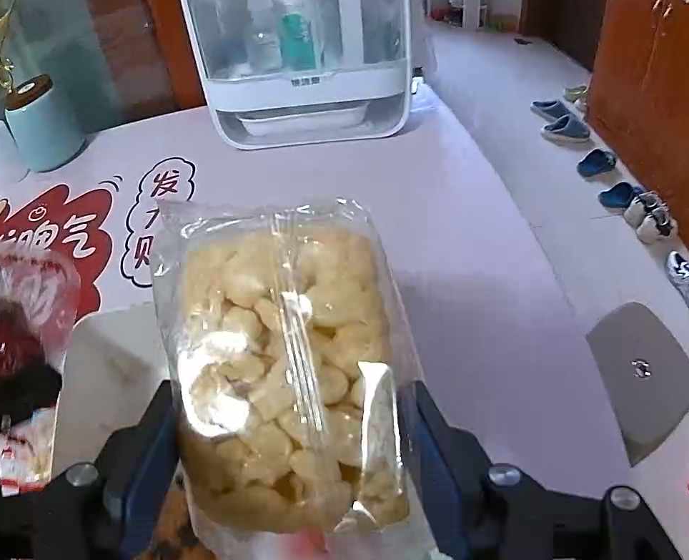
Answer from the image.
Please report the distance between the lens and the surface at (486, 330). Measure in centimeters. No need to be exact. 37 cm
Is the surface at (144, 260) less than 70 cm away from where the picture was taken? yes
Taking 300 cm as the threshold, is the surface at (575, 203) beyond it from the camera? no
